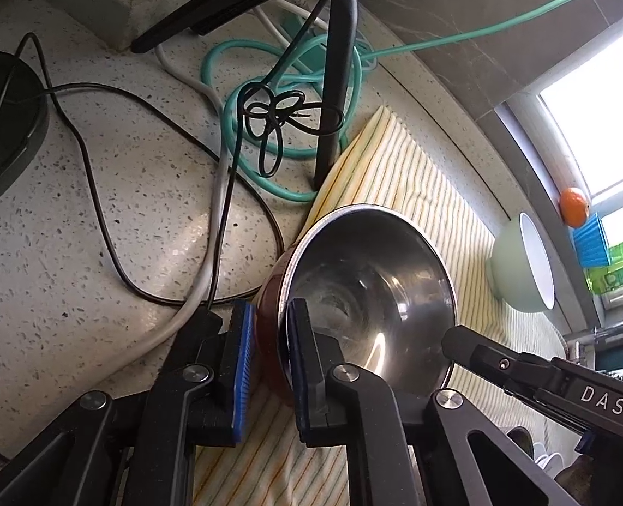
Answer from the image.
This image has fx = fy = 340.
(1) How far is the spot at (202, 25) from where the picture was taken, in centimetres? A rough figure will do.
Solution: 22 centimetres
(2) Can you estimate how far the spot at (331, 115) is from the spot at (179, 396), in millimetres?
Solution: 187 millimetres
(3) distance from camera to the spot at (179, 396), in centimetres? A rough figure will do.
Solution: 7 centimetres
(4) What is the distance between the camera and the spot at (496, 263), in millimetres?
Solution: 309 millimetres
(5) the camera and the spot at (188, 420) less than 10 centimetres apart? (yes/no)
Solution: Yes
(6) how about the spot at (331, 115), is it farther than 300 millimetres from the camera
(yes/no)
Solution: No
